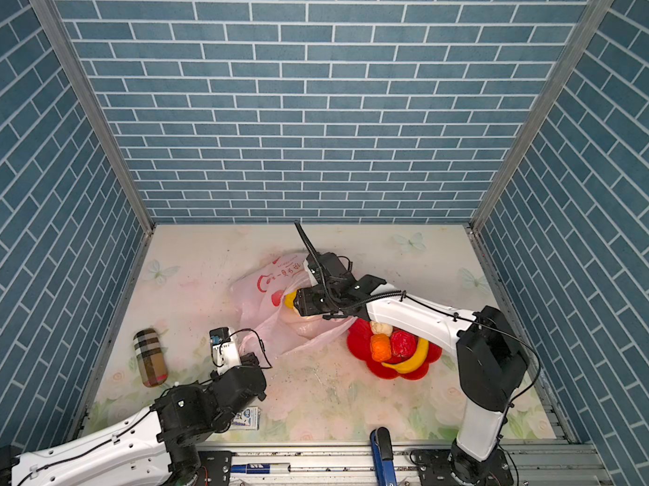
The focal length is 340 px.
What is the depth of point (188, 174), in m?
1.108
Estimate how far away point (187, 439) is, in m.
0.522
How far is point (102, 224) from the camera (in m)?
0.995
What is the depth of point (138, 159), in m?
1.059
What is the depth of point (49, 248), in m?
0.780
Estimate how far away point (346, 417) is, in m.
0.827
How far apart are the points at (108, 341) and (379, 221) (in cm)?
97.4
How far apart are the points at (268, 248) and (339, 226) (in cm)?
27.3
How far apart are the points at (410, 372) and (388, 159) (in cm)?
62.3
